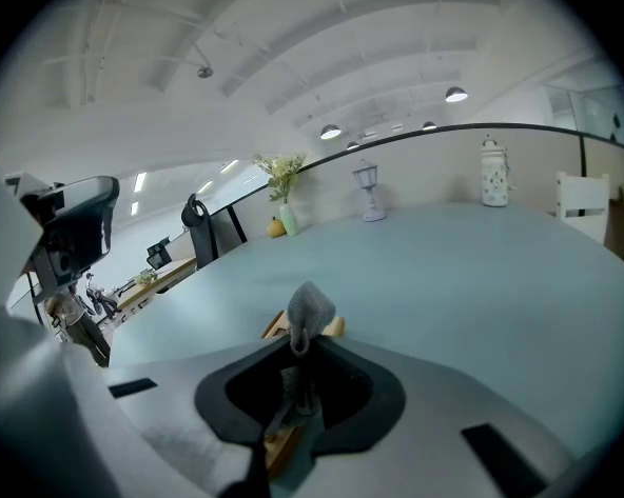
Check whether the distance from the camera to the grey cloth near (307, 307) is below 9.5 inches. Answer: Yes.
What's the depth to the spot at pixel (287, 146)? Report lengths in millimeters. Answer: 4017 millimeters.
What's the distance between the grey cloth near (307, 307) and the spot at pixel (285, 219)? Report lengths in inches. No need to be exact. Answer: 21 inches.
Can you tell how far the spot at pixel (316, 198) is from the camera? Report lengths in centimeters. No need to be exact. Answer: 65 centimeters.
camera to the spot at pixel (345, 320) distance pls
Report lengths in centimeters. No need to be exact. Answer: 16 centimeters.
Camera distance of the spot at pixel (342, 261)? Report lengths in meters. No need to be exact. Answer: 0.30 meters.
